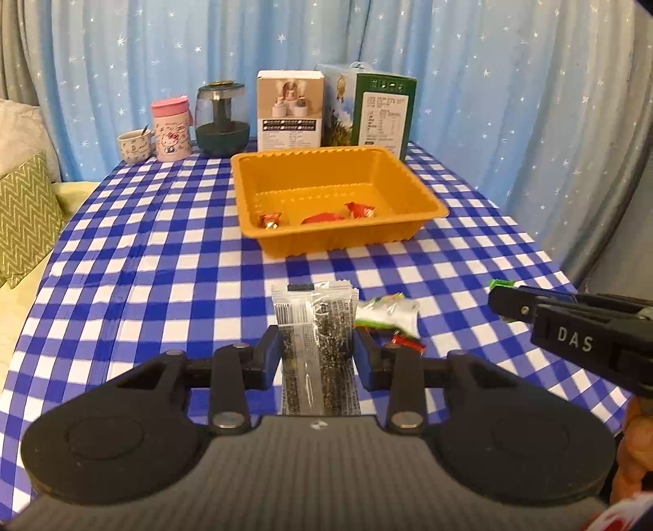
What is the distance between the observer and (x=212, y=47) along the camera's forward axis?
0.70 meters

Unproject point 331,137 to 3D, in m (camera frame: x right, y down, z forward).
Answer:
(0.030, -0.270, 0.645)

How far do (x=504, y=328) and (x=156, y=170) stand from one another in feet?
2.26

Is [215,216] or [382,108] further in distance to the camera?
[382,108]

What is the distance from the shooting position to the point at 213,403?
0.213ft

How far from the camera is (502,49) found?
0.62 meters

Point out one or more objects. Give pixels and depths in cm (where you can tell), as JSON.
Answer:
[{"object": "blue-and-white checked tablecloth", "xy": [143, 262], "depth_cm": 35.9}, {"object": "white carton", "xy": [291, 110], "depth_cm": 56.2}, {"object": "green zigzag cushion", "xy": [25, 213]}, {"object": "red candy wrapper", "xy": [408, 342]}, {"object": "white printed strip", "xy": [314, 327], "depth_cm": 14.6}, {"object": "dark glass teapot", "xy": [223, 121]}]

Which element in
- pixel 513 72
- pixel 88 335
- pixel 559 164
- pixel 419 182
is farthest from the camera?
pixel 559 164

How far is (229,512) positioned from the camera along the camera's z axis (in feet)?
0.11

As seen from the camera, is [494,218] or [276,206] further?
[494,218]

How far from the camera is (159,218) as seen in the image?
43.0 cm

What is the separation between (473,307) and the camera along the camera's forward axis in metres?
0.34

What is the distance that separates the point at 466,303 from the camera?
341mm

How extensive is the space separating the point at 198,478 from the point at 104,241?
462mm

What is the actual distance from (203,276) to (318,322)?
24.6 centimetres

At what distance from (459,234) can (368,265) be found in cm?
18.7

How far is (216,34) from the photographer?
675 millimetres

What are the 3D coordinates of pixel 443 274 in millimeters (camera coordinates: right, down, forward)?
(165, 21, 380)
